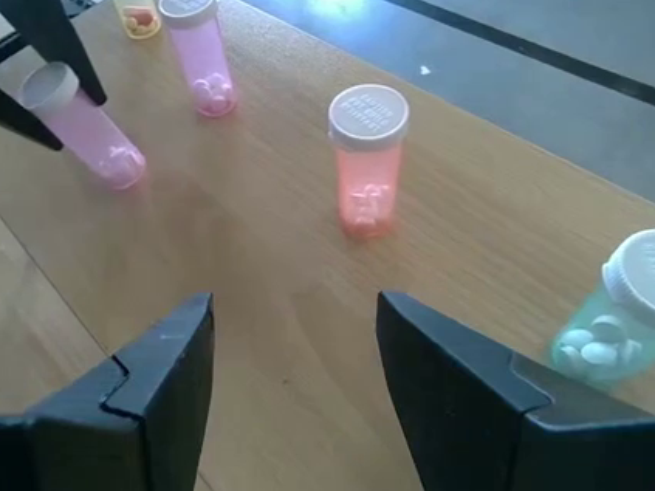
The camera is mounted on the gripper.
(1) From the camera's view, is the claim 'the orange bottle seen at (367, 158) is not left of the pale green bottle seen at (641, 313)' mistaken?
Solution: yes
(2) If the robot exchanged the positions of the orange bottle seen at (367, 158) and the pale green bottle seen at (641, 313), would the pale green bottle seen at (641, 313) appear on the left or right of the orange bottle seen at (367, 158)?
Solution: left
